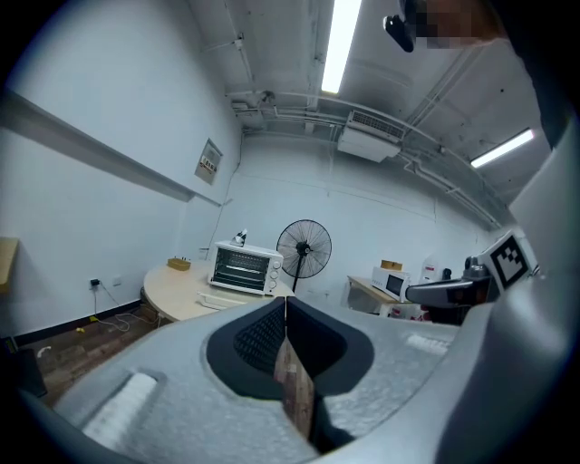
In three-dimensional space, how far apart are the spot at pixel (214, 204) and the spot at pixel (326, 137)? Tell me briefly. My estimate is 243 centimeters.
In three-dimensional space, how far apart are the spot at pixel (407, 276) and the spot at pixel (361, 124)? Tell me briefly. My estimate is 206 centimeters.
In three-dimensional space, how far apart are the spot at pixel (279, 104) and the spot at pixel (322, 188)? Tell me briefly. My estimate is 160 centimeters.
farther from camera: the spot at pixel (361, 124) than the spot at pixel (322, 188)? No
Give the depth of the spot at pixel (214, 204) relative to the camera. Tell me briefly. Around 214 centimeters.
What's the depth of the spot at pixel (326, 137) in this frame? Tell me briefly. I'd estimate 231 centimeters.
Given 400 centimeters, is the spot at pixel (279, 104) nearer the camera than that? Yes
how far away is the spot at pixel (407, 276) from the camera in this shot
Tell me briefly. Estimated at 101 centimeters.
